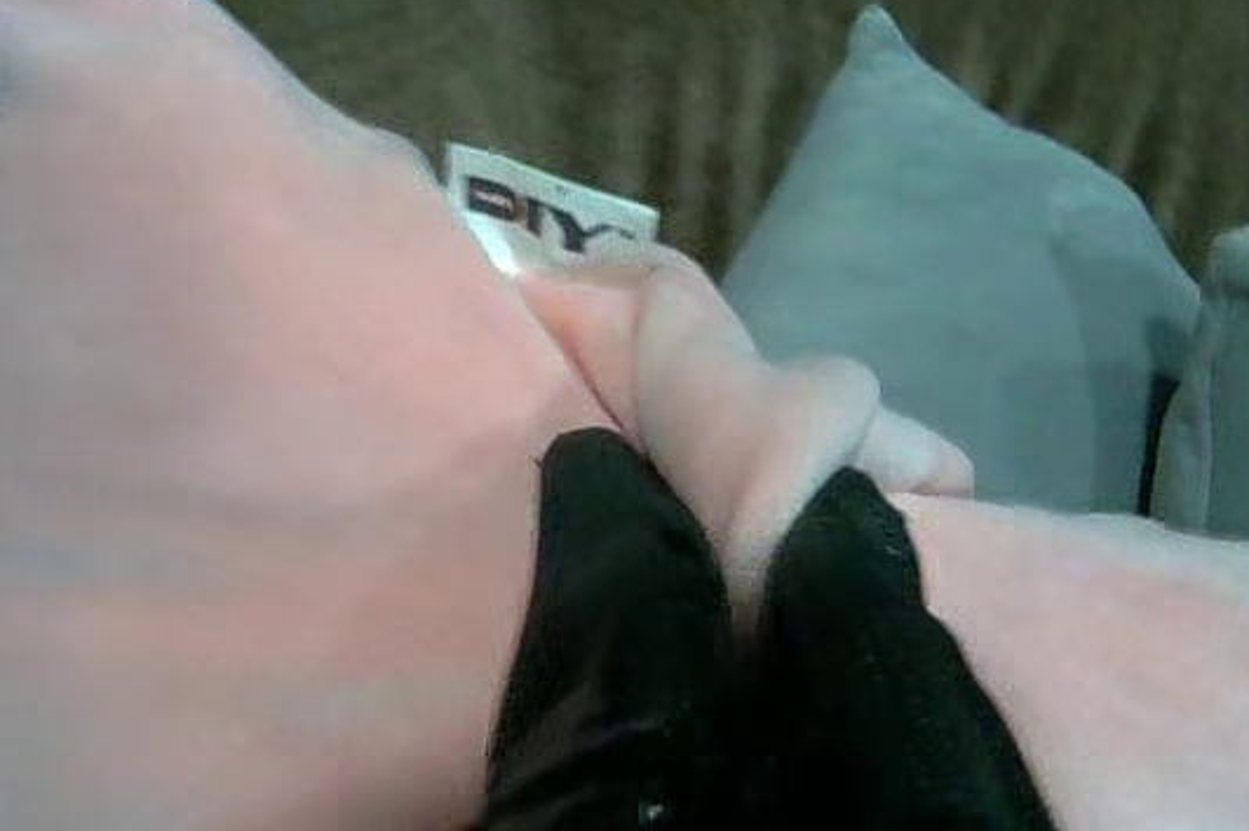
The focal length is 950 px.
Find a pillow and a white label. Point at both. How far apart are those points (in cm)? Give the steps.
Pillow: at (933, 242), depth ≈ 36.3 cm
White label: at (510, 200), depth ≈ 40.5 cm
Offset across the image ≈ 16.9 cm
Depth offset = 40.5 - 36.3 = 4.2 cm
Straight-line distance = sqrt(offset across the image^2 + depth offset^2) = sqrt(16.9^2 + 4.2^2) = 17.4 cm
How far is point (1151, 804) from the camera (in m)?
0.089
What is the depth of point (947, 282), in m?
0.357
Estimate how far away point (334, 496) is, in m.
0.105
